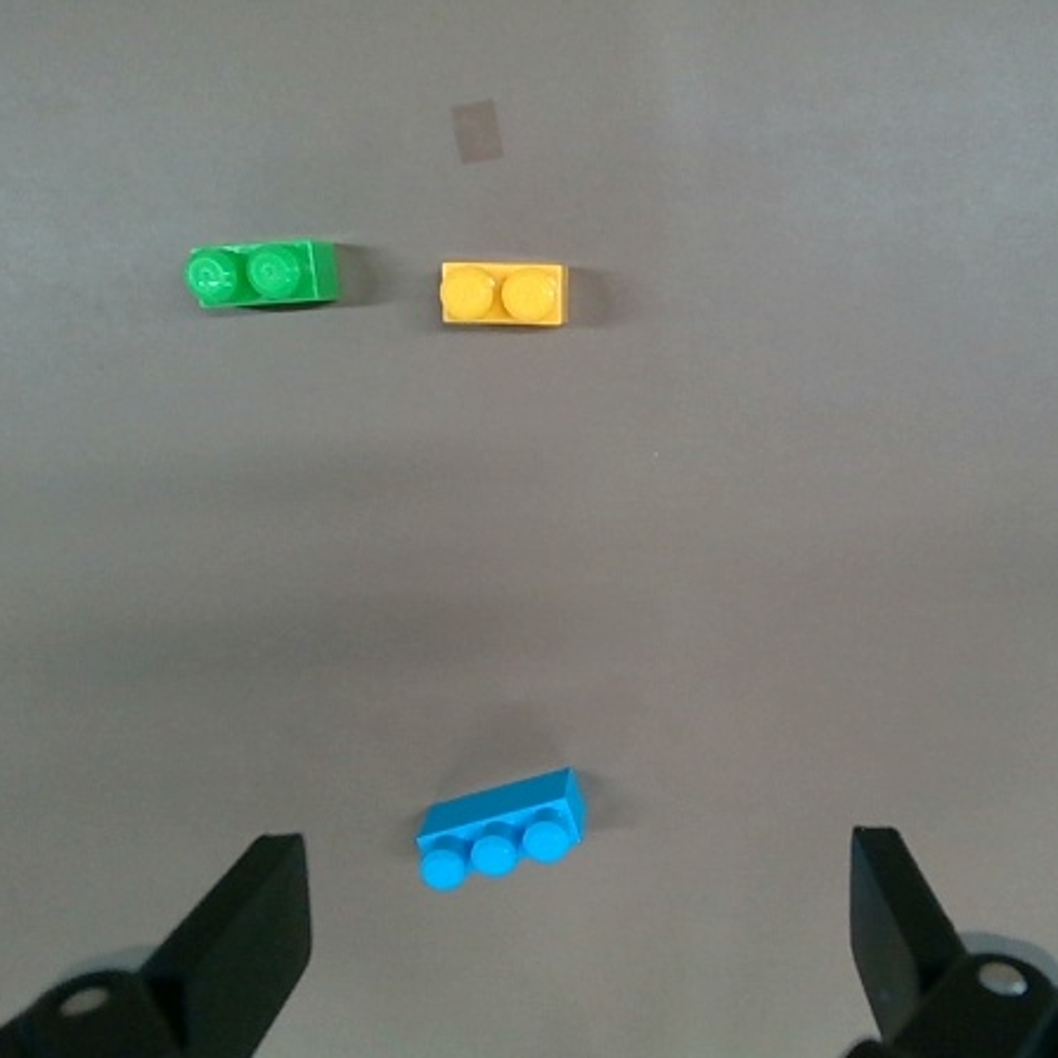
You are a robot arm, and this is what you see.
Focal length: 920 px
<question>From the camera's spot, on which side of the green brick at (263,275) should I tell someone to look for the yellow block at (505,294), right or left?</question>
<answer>right</answer>
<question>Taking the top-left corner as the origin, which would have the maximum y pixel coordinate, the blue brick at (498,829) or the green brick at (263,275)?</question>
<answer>the blue brick</answer>
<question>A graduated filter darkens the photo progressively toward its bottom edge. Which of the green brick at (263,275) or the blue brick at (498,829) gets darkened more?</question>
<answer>the blue brick</answer>
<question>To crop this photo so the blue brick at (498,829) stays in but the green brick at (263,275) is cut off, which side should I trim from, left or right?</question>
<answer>left</answer>
